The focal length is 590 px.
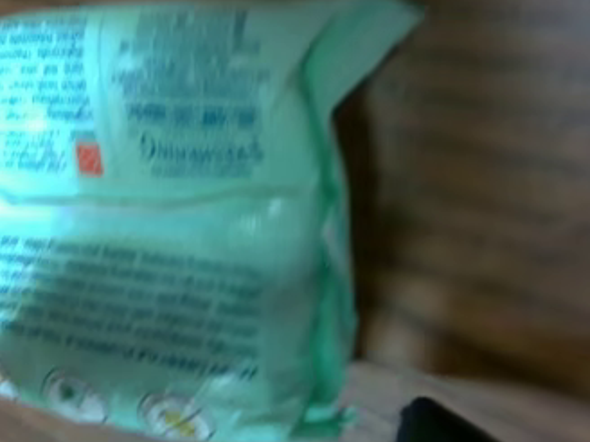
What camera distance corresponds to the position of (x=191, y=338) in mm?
91

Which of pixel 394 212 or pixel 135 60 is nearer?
pixel 135 60

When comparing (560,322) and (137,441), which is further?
(137,441)

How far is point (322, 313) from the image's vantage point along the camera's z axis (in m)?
0.090

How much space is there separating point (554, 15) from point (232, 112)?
0.167ft

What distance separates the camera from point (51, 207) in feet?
0.308

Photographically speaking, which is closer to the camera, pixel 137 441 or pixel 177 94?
pixel 177 94

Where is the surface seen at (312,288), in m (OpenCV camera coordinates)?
(0.002, 0.010, 0.088)

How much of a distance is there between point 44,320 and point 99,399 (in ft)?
0.055

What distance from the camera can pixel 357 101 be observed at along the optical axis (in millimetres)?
103

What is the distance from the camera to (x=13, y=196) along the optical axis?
3.73 inches

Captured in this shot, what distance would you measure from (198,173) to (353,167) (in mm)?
31

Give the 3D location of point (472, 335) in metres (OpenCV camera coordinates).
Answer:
(0.030, 0.020, 0.110)

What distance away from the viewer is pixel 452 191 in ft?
0.341

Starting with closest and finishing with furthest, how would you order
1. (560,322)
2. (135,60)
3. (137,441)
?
(135,60), (560,322), (137,441)

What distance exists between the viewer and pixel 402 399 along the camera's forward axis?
11.6 centimetres

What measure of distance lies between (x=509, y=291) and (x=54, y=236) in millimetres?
78

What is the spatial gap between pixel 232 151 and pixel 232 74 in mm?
11

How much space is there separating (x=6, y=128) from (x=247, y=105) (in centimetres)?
4.2

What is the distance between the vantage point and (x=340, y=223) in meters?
0.087

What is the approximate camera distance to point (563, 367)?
0.355ft

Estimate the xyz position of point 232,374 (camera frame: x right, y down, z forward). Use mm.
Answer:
(-10, 24, 90)

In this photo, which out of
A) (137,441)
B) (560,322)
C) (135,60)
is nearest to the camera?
(135,60)
